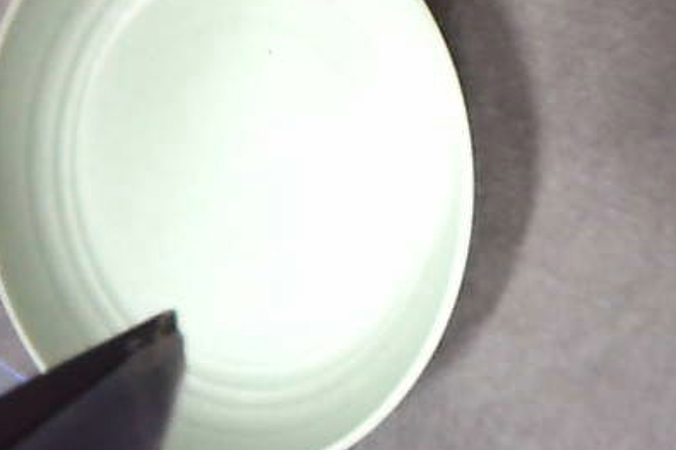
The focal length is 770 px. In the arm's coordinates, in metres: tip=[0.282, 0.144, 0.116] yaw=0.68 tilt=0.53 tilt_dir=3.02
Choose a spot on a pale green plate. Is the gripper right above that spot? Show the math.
Pale green plate: at (221, 134)
Where the gripper would land: (578, 269)
Offset right in the image ≈ -0.125 m
Offset up in the image ≈ 0.042 m
Image right, in the arm's axes = (cos(yaw), sin(yaw)) = (cos(0.68), sin(0.68)) = (0.778, 0.629)
Image up, in the arm's axes = (-sin(yaw), cos(yaw)) = (-0.629, 0.778)
Move = offset right × image right + offset up × image up = -0.125 × (0.778, 0.629) + 0.042 × (-0.629, 0.778) = (-0.124, -0.046) m
New position = tip + move = (0.282, 0.144) + (-0.124, -0.046) = (0.158, 0.098) m
Length of the move = √((-0.124)² + (-0.046)²) = 0.132 m
Lined up (within 0.02 m)? 0.132 ≥ 0.02, so no
